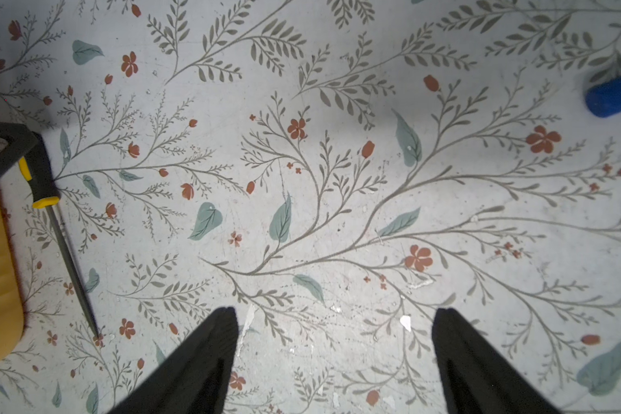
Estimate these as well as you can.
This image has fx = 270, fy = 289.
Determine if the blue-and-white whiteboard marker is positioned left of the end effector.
No
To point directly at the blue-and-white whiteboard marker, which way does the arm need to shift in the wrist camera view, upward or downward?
Up
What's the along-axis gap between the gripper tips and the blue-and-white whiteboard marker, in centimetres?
6.7 cm
